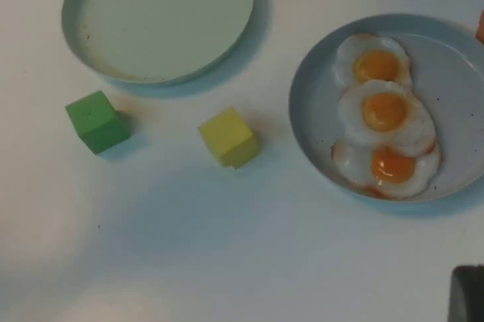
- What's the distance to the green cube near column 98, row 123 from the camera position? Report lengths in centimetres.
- around 51.3 centimetres
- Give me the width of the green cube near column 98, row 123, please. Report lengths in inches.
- around 1.5 inches
